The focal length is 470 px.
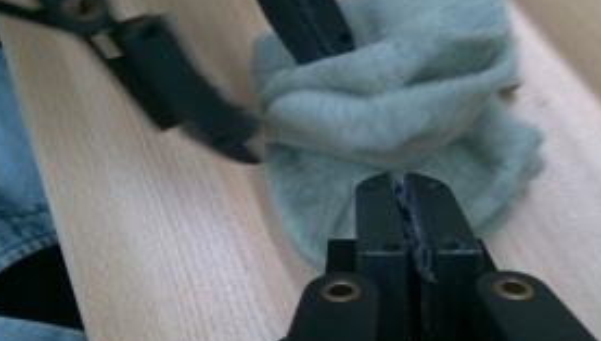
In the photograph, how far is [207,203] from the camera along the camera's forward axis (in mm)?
158

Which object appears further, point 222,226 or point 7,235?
point 7,235

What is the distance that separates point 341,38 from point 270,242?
69mm

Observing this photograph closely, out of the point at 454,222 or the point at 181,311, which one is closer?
the point at 454,222

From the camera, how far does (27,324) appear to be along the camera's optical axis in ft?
0.654

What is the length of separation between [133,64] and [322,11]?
40 millimetres

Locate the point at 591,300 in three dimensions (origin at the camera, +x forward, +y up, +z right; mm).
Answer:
(120, -36, 80)

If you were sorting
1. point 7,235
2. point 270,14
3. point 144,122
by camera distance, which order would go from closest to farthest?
point 270,14, point 144,122, point 7,235

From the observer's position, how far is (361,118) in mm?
103

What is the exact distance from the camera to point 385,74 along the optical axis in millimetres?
107

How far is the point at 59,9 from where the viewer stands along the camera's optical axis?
3.61 inches

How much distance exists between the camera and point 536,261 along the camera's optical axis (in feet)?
0.418

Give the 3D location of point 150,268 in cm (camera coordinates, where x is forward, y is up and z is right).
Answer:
(15.5, -3.1, -4.7)

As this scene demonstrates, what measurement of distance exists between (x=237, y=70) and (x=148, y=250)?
69mm

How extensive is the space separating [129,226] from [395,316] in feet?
0.385

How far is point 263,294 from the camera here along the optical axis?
0.143 metres

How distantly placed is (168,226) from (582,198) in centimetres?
12.9

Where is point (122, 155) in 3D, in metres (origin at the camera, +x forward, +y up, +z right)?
(0.173, 0.005, -0.061)

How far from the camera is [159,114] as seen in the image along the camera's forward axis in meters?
0.108

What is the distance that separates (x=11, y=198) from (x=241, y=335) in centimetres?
17.7

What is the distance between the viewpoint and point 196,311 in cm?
14.6

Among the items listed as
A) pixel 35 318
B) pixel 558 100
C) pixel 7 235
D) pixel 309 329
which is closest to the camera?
pixel 309 329

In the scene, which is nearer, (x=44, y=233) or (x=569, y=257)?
(x=569, y=257)
